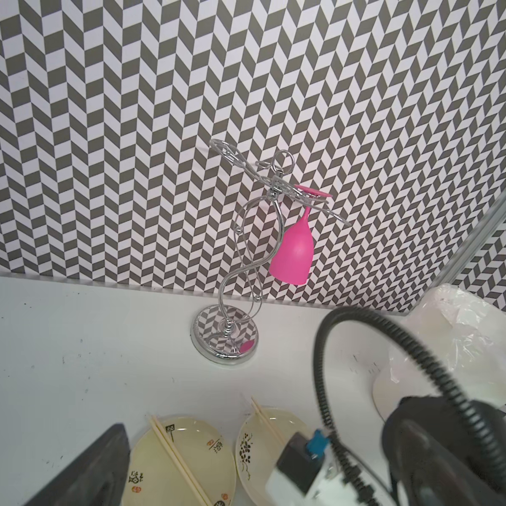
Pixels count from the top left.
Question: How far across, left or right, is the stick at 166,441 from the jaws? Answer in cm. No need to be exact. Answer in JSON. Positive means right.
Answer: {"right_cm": -12}

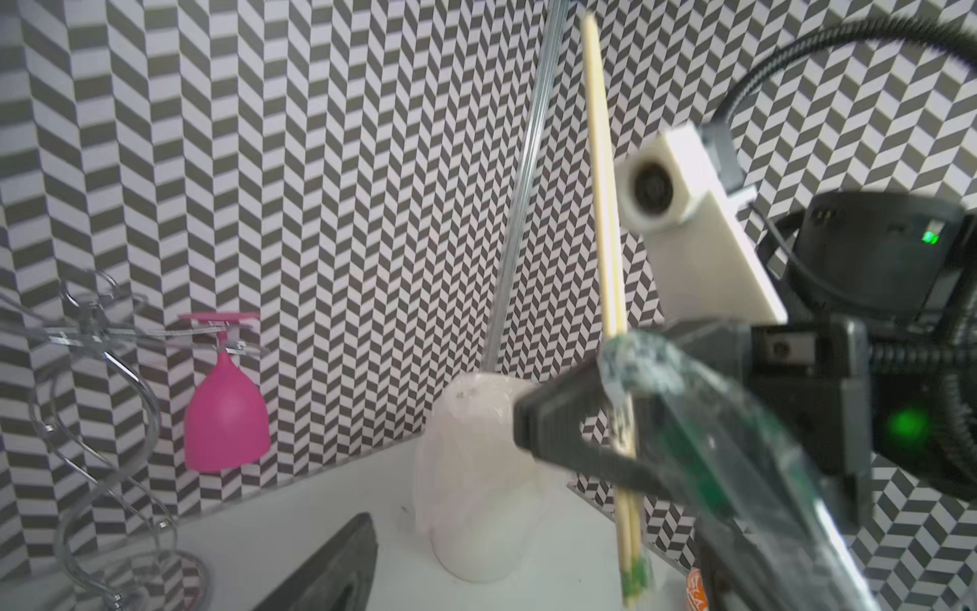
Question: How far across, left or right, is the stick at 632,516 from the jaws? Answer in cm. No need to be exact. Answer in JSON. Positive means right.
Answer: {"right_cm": 4}

